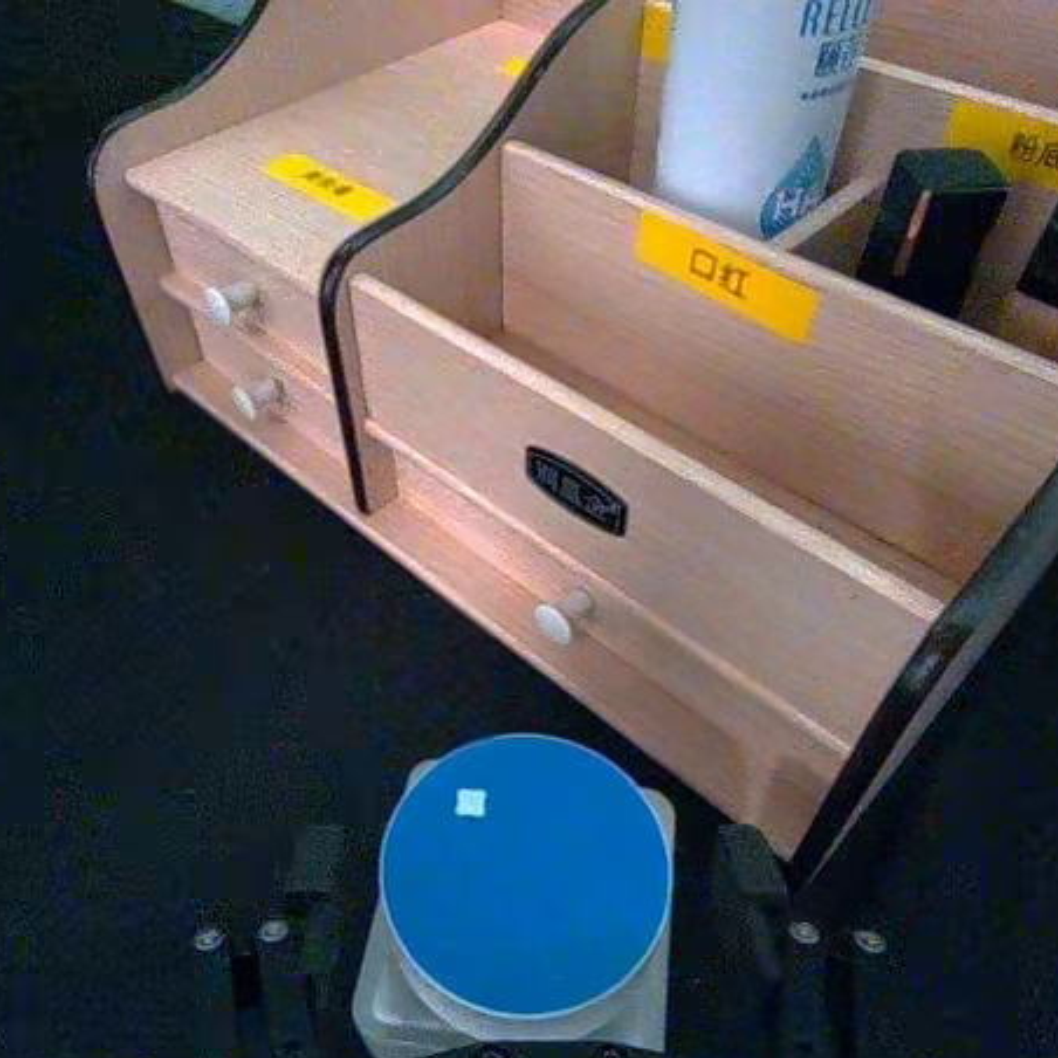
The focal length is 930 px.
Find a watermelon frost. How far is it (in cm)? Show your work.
Location: (523, 878)
Opposite edges: (378, 898), (672, 898)
Apparent span = 672 - 378 = 294 px
Actual span ≈ 5.2 cm
Depth = focal length * actual span / apparent span = 930 * 5.2 / 294 = 16.4 cm
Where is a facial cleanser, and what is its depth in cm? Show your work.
Location: (764, 106)
Opposite edges: (664, 98), (843, 122)
Apparent span = sqrt((843 - 664)^2 + (122 - 98)^2) = 181 px
Actual span ≈ 4.2 cm
Depth = focal length * actual span / apparent span = 930 * 4.2 / 181 = 21.6 cm
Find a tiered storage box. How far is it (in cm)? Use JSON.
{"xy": [729, 448], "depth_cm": 25.0}
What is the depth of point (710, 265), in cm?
22.0
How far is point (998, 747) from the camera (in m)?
0.241
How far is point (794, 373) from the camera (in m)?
0.220
